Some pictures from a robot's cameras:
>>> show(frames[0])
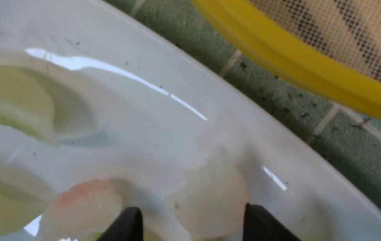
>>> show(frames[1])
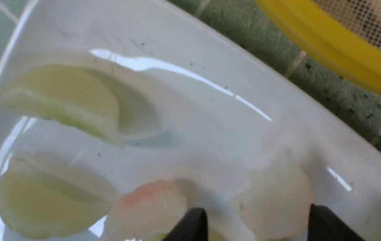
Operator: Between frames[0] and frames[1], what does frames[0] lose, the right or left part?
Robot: left
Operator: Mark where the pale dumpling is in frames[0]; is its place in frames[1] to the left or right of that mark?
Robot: right
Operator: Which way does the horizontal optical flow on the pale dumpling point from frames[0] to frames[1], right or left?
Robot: right
